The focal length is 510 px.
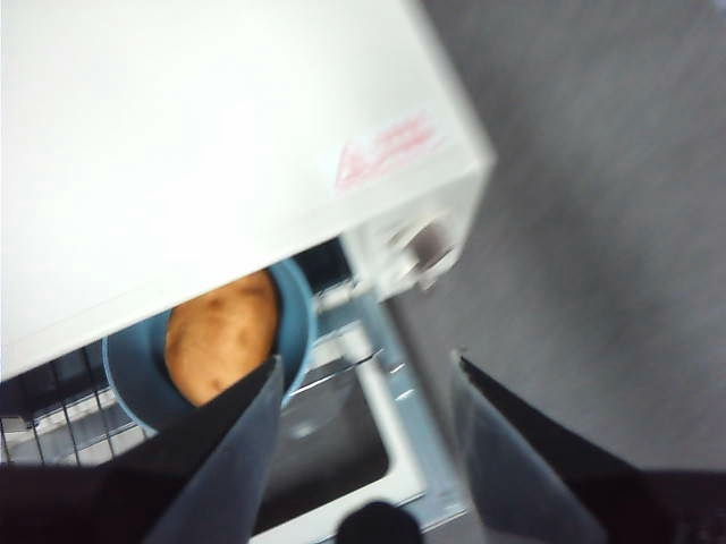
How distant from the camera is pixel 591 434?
392mm

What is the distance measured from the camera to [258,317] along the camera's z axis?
28.4 centimetres

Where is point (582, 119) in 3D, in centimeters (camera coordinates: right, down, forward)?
(18.8, -13.5, 45.9)

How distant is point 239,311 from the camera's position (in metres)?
0.278

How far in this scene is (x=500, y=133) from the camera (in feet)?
1.511

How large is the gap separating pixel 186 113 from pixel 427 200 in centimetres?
12.1

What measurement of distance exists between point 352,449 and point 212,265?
0.227 m

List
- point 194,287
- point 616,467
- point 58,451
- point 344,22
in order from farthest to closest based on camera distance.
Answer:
point 58,451 → point 344,22 → point 194,287 → point 616,467

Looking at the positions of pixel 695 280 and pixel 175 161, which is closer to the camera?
pixel 175 161

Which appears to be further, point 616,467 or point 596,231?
point 596,231

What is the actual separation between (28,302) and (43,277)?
0.012 m

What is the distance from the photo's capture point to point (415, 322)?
42.0cm

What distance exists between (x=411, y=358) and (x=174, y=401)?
18.8 cm

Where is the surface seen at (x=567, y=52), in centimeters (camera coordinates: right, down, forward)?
(18.1, -20.2, 47.6)

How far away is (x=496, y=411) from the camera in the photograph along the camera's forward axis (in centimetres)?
9.9

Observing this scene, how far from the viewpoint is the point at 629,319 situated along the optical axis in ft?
1.351

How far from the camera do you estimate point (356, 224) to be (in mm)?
229
